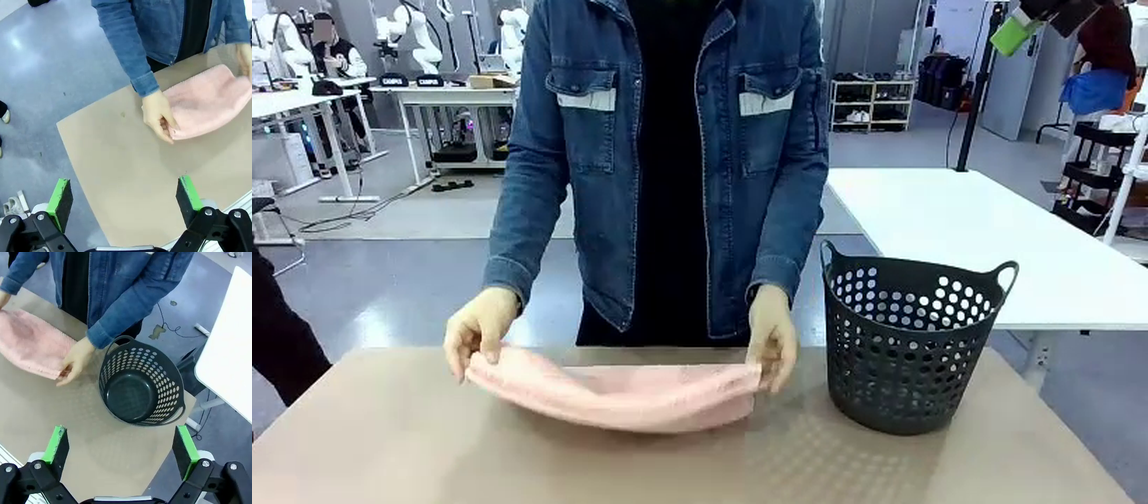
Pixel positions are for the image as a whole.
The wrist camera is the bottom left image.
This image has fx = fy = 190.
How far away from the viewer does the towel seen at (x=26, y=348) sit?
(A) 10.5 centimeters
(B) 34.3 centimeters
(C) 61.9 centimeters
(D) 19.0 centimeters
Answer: (C)
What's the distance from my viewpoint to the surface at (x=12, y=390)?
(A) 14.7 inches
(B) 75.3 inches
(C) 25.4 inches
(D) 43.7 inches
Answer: (C)
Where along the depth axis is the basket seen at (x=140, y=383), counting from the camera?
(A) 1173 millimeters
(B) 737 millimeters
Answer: (B)
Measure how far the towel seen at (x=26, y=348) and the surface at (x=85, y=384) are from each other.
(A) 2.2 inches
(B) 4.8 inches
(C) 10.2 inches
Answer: (C)
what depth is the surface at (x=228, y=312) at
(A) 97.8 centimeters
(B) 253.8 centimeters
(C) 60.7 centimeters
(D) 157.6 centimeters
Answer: (A)
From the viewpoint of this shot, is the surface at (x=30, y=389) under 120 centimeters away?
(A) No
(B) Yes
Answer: (B)
